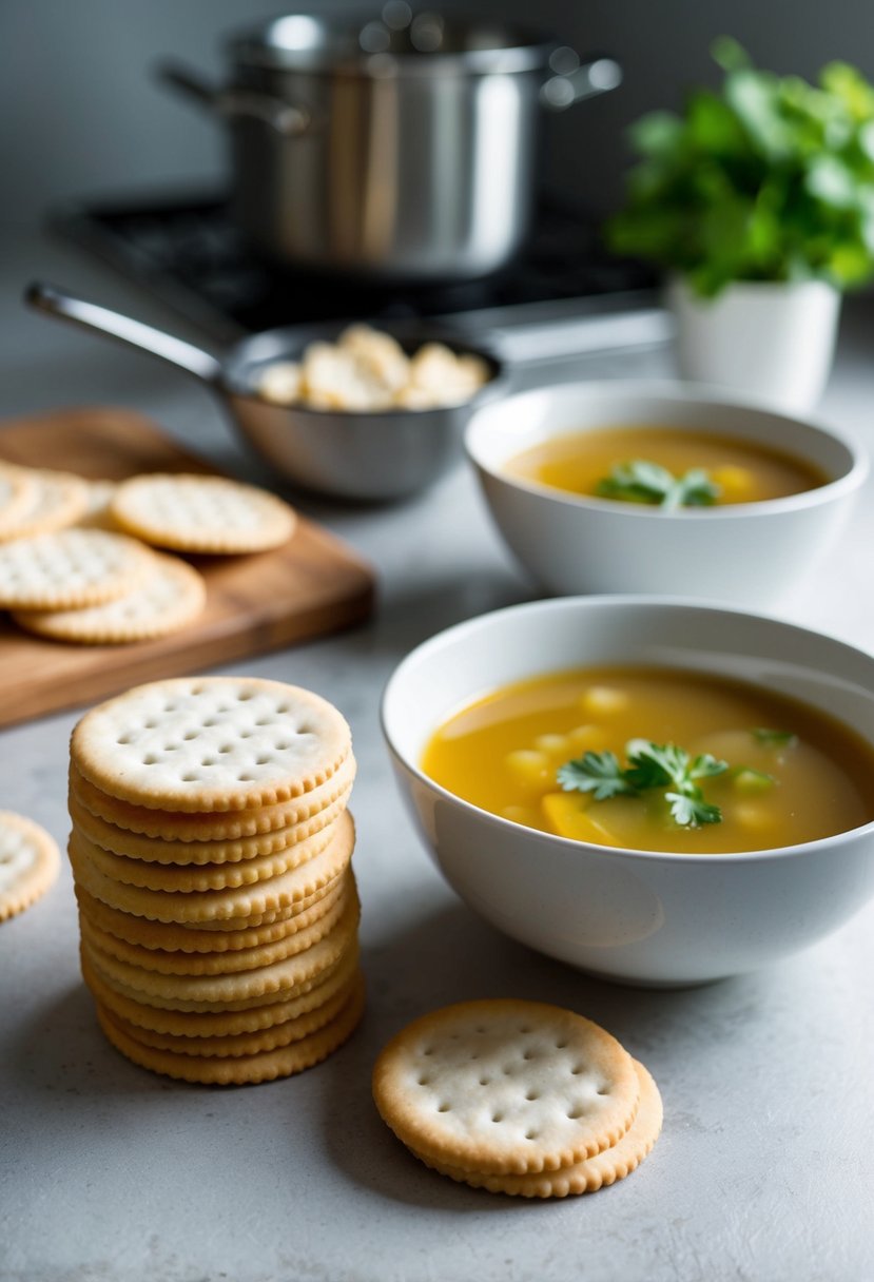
The stainless steel stock pot seen at 388,138 sits 52.0 inches from the camera.
The pot lid seen at 391,43 sits 61.3 inches from the camera.
Pixel 212,649 sits 41.9 inches from the camera.
Pixel 809,1022 sits 33.6 inches from the camera.
Pixel 598,717 sits 35.6 inches from the camera.
